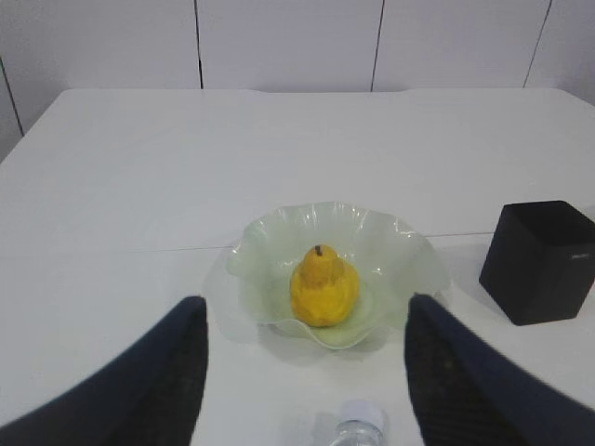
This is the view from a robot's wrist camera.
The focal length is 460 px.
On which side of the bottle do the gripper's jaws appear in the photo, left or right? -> left
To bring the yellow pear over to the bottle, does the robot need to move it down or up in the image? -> down
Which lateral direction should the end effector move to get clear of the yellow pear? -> left
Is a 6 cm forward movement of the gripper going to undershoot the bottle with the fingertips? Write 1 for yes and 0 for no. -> 1
